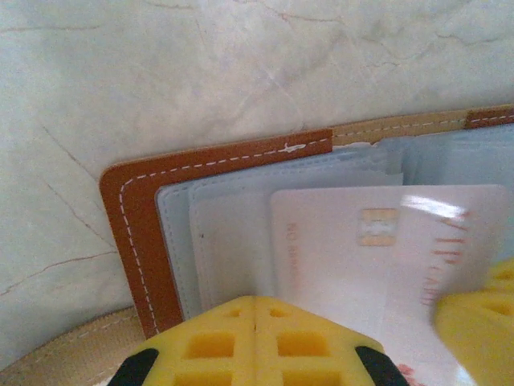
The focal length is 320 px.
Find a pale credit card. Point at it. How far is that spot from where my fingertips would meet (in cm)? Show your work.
Where the fingertips would meet: at (255, 313), depth ~ 9.3 cm
Pale credit card: at (368, 256), depth ~ 8.0 cm
Forward = object depth - fingertip depth = 8.0 - 9.3 = -1.3 cm
Right of the fingertips ~ 2.9 cm
Down from the fingertips ~ -1.9 cm
Total distance = sqrt(forward**2 + right**2 + down**2) = sqrt((-1.3)**2 + 2.9**2 + (-1.9)**2) = 3.7 cm
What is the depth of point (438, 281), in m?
0.081
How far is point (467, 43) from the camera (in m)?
0.089
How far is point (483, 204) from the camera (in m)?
0.070
